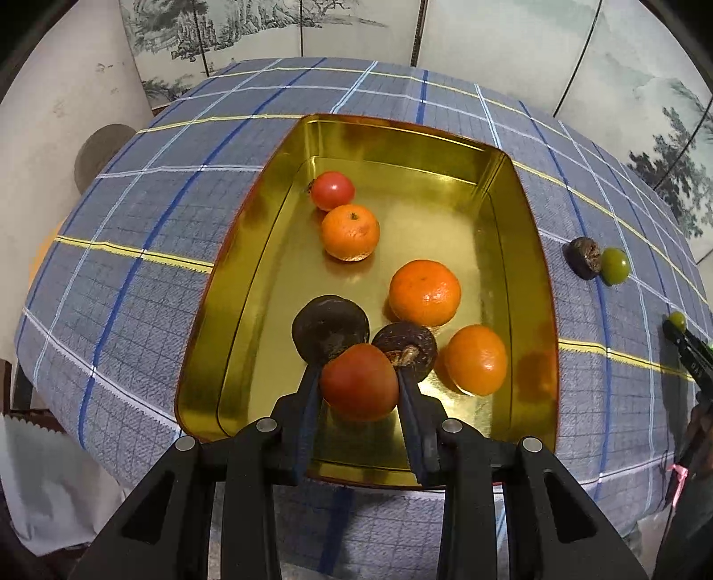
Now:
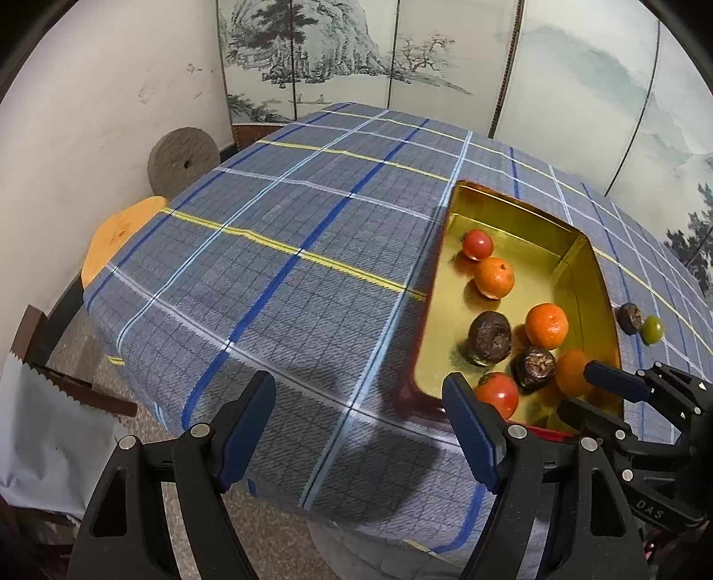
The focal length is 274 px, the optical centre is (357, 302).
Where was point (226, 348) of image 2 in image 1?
[92, 374]
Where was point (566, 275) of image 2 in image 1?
[486, 208]
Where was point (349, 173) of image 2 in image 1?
[208, 142]
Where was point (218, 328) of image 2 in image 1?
[86, 354]
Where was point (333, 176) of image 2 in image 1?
[192, 150]
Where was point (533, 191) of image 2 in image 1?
[445, 112]
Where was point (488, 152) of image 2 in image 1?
[391, 78]
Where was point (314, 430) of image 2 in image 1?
[157, 450]
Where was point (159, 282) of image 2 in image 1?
[52, 316]
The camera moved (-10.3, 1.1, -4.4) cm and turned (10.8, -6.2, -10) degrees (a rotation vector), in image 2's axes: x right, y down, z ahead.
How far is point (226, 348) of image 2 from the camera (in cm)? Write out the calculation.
In image 1: (92, 374)
Lens distortion: too large to triangulate
Depth: about 19.0 cm
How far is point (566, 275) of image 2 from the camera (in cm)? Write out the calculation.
In image 1: (486, 208)
Lens distortion: too large to triangulate
Depth: about 25.2 cm
